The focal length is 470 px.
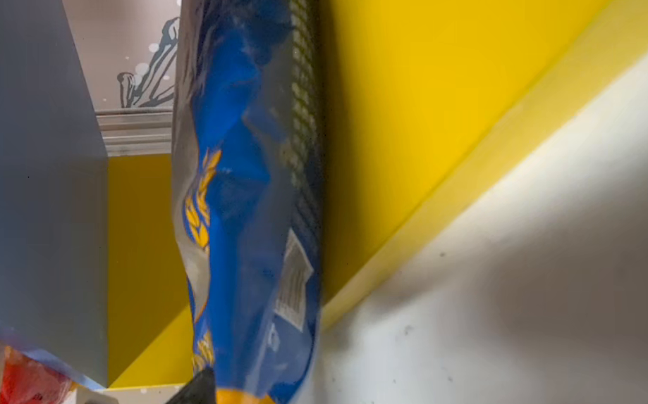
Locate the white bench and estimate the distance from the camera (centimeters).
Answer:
(592,352), 8.8 centimeters

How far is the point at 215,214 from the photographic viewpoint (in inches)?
4.67

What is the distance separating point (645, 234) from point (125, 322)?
1.155 ft

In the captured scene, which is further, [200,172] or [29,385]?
[29,385]

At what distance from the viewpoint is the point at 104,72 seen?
0.546 metres

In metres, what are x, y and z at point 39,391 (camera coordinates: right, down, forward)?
(-0.151, 0.094, 0.218)

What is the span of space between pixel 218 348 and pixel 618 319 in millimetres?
77

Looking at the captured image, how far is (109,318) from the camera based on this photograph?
0.351m

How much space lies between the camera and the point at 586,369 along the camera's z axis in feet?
0.293

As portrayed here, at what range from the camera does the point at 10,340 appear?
167 mm

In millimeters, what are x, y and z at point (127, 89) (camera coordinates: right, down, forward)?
(-249, -134, 578)

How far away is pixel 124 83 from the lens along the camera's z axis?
1.862ft

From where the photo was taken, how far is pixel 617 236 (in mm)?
84

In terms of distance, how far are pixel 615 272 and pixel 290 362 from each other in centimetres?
7.2

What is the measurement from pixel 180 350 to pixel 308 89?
0.284 meters

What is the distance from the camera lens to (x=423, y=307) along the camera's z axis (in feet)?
0.456
